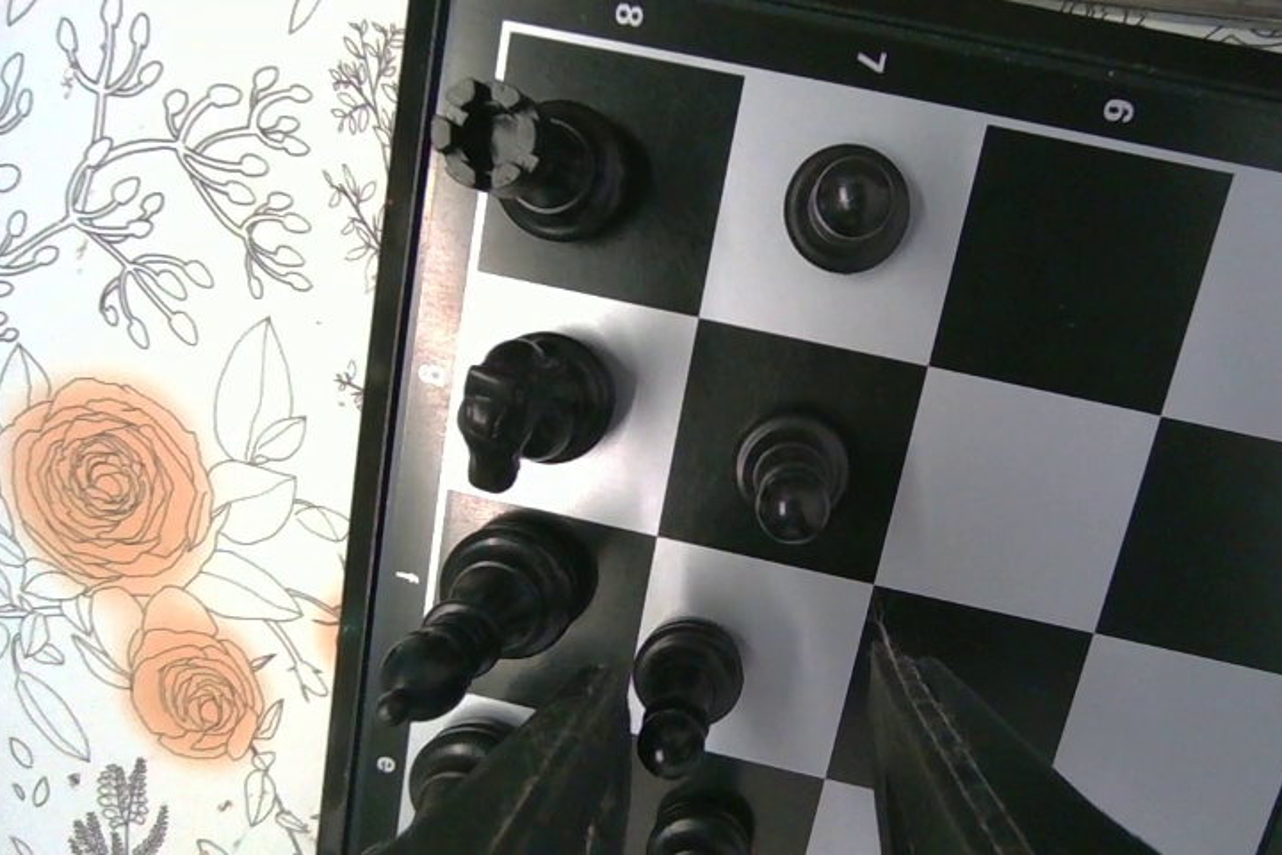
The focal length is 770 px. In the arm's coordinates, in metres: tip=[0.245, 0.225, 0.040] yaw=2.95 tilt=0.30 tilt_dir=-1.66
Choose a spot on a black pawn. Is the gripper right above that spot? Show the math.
Black pawn: at (686, 672)
Where the gripper would land: (770, 650)
Error right in the image ≈ -0.011 m
Error up in the image ≈ 0.000 m
Image right, in the arm's axes = (cos(yaw), sin(yaw)) = (cos(2.95), sin(2.95)) = (-0.982, 0.190)
Image up, in the arm's axes = (-sin(yaw), cos(yaw)) = (-0.190, -0.982)
Move = error right * image right + error up * image up = -0.011 * (-0.982, 0.190) + 0.000 * (-0.190, -0.982) = (0.011, -0.002) m
Goal = tip + move = (0.245, 0.225) + (0.011, -0.002) = (0.256, 0.223) m
Length of the move = sqrt(0.011^2 + (-0.002)^2) = 0.011 m
Lined up (within 0.02 m)? 0.011 < 0.02, so yes
